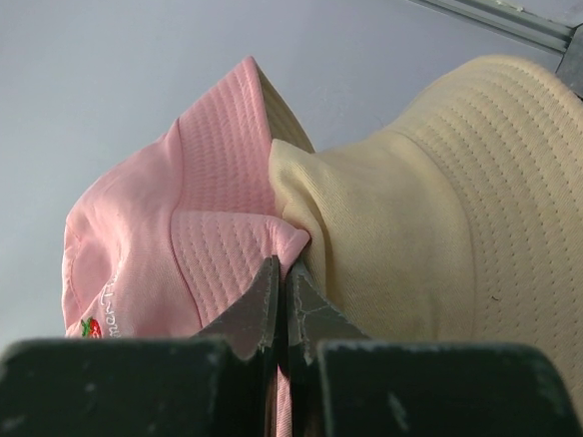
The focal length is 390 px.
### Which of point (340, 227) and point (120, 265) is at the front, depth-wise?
point (340, 227)

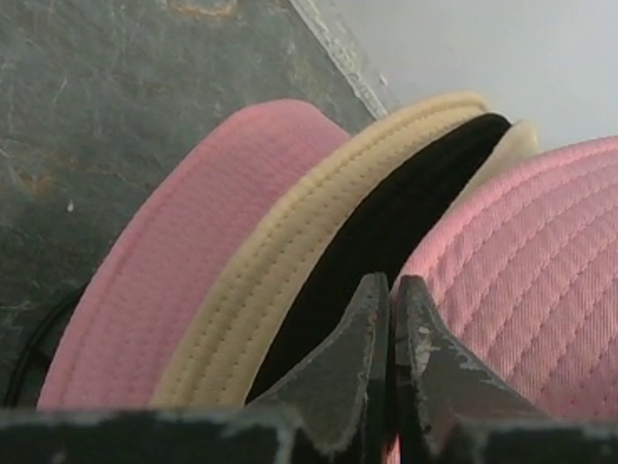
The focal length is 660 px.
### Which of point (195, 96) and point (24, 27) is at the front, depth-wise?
point (24, 27)

